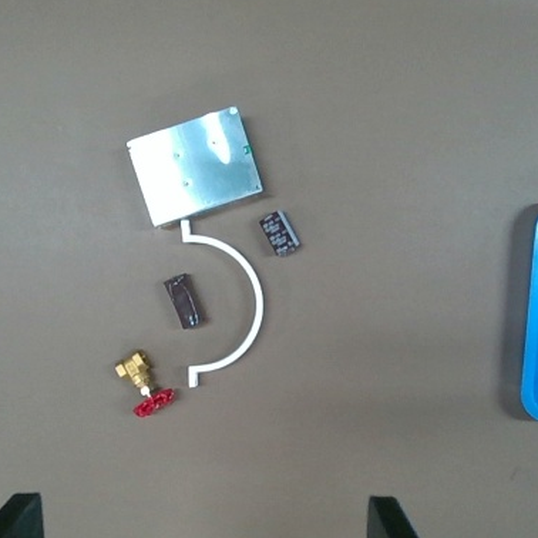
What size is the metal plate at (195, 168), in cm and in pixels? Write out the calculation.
True span ≈ 12.9 cm
Opposite edges: (141, 185), (250, 148)
Span in the image = √((250 - 141)² + (185 - 148)²) = 115 px
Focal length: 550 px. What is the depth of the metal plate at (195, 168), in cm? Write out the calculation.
Depth = focal length · true span / span in the image = 550 · 12.9 / 115 = 61.7 cm
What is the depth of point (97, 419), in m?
0.69
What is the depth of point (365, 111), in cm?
64.7
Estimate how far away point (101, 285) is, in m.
0.67
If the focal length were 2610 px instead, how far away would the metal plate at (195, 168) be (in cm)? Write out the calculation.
Depth = focal length · true span / span in the image = 2610 · 12.9 / 115 = 292.8 cm
